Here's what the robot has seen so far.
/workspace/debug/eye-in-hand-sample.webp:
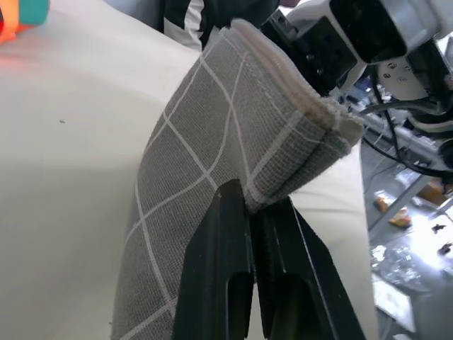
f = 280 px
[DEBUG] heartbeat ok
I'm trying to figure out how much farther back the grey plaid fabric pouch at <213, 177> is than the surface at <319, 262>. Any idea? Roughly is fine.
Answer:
50mm
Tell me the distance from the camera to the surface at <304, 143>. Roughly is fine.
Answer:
63mm
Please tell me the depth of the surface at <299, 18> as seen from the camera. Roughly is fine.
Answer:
187mm
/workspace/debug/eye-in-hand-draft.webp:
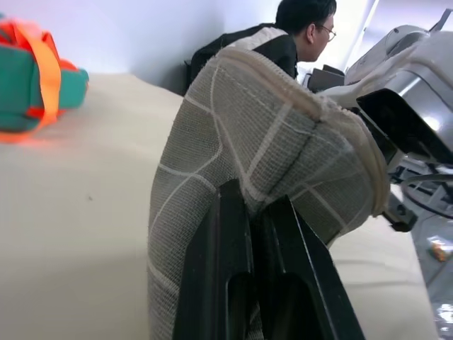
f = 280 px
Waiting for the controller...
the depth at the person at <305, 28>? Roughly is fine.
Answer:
1051mm
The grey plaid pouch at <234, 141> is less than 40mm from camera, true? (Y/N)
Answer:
N
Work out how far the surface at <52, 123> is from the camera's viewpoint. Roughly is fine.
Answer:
387mm
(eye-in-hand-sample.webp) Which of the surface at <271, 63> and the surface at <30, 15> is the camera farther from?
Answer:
the surface at <30, 15>
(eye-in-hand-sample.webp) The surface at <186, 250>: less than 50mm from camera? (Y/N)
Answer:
N
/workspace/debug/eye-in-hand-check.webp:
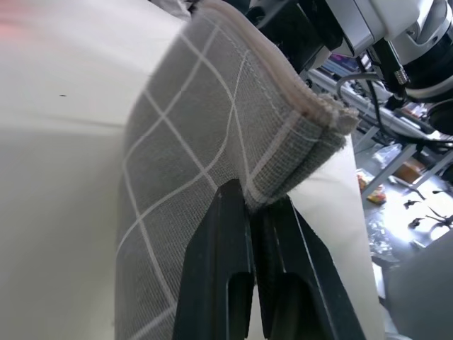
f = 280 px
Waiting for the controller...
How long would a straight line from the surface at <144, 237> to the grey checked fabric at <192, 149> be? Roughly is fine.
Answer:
45mm
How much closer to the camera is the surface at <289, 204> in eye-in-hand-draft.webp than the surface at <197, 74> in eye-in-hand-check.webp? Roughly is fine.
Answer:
67mm
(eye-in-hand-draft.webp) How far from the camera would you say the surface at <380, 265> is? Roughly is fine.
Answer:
315mm
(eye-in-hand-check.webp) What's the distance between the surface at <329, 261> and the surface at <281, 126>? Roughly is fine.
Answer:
33mm
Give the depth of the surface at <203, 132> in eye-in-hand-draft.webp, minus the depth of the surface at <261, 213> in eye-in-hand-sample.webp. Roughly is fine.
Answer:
50mm
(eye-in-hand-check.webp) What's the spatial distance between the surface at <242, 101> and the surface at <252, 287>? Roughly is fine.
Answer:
59mm
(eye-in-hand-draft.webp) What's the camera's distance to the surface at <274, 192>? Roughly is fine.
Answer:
74mm
